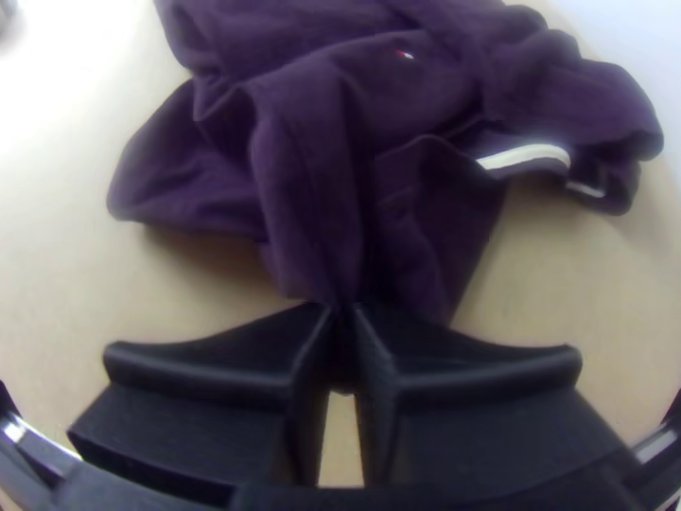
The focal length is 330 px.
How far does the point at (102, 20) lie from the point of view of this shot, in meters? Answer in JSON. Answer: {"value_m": 0.155}
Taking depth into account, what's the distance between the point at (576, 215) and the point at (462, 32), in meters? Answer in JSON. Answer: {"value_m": 0.143}
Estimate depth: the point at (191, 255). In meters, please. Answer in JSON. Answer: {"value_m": 0.136}
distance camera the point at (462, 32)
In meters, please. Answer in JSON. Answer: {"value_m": 0.143}
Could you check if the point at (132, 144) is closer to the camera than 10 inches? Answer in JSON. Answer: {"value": true}
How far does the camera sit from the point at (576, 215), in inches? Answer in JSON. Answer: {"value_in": 7.1}
